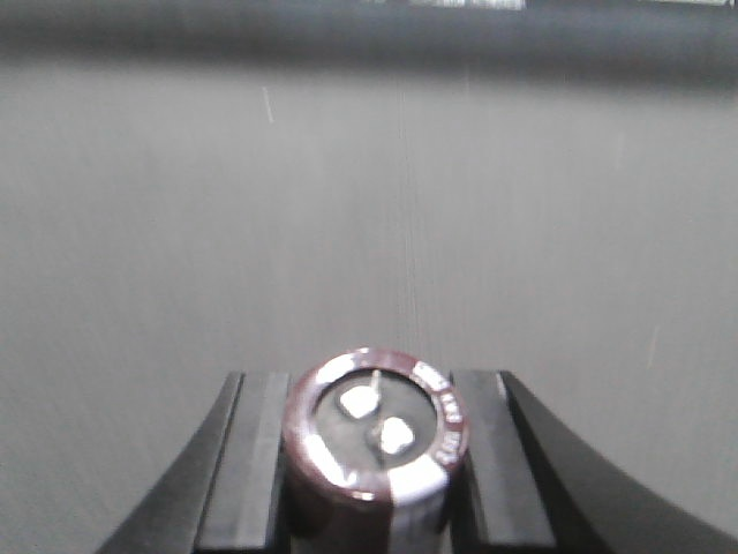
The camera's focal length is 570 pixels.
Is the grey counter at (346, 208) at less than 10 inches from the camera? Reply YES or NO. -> NO.
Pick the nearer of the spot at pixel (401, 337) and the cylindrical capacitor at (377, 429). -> The cylindrical capacitor at (377, 429).
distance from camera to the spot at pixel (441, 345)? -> 10.8 inches.
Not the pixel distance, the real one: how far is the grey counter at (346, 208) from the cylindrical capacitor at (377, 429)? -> 11.5 inches.
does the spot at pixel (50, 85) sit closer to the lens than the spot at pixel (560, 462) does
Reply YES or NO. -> NO.
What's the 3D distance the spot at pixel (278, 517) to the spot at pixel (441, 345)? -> 7.9 inches.
